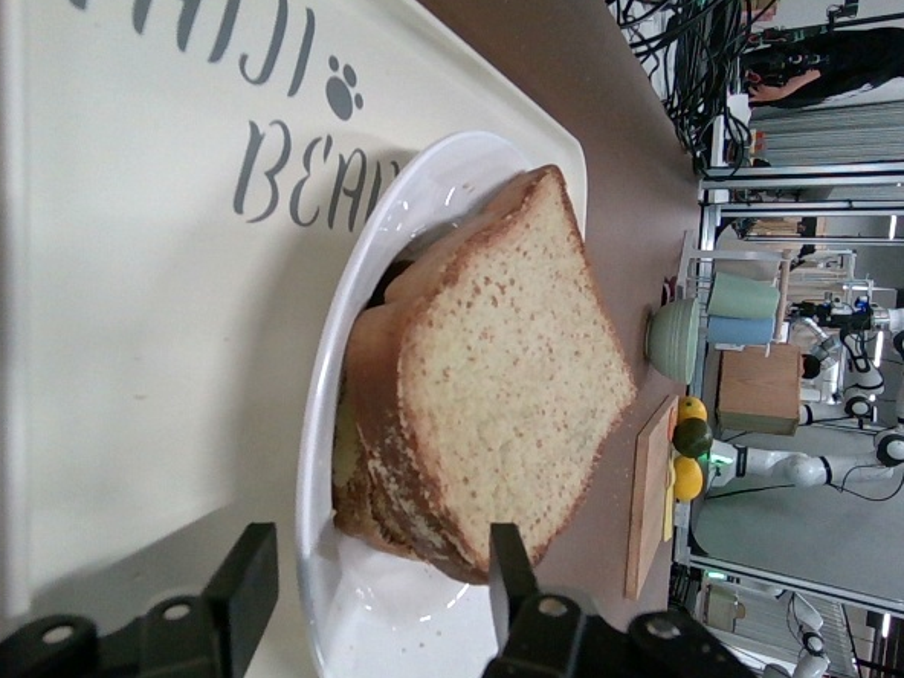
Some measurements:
how far ahead along the gripper direction is the plate at (387, 614)
Give it in m.

0.057 m

